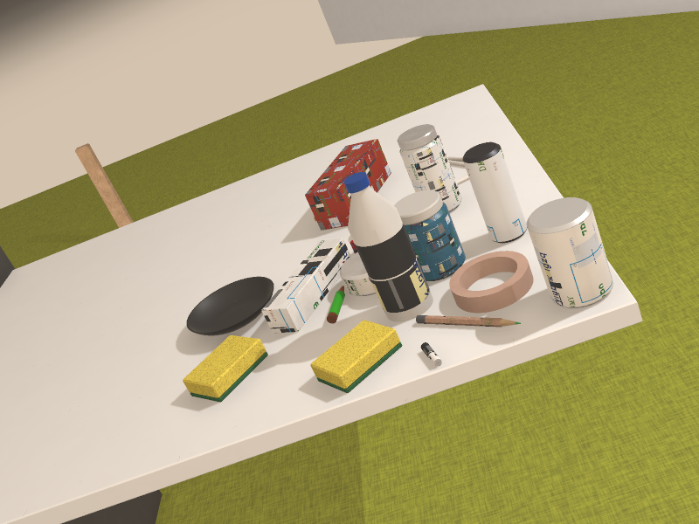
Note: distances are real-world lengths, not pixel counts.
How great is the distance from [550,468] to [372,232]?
3.266 ft

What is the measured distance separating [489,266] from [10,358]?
891mm

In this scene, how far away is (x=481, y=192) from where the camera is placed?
1.141 meters

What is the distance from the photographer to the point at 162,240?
1732 millimetres

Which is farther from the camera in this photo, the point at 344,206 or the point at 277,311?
the point at 344,206

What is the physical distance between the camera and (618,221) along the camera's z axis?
8.475ft

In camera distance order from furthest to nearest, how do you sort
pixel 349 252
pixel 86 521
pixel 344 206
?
pixel 86 521 → pixel 344 206 → pixel 349 252

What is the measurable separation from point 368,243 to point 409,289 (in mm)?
84

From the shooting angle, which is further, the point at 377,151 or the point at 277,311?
the point at 377,151

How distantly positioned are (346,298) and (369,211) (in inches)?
8.30

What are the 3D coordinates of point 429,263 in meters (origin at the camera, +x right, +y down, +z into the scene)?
(0.107, 0.002, 1.139)

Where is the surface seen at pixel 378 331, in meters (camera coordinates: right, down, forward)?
(0.036, 0.086, 1.048)

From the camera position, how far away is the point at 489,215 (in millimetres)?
1156

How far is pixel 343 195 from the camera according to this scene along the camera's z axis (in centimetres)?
140.7

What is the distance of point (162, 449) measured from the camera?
3.476 ft

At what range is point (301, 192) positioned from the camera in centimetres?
166.2

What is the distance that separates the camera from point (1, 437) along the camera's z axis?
49.40 inches

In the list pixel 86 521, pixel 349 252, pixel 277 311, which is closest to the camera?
pixel 277 311

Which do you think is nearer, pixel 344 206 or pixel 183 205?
pixel 344 206

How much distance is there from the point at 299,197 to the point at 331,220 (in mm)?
218

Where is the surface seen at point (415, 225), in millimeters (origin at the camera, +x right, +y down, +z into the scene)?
(87, -48, 1117)

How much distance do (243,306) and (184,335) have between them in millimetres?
101

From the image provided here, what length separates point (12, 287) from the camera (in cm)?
184.5
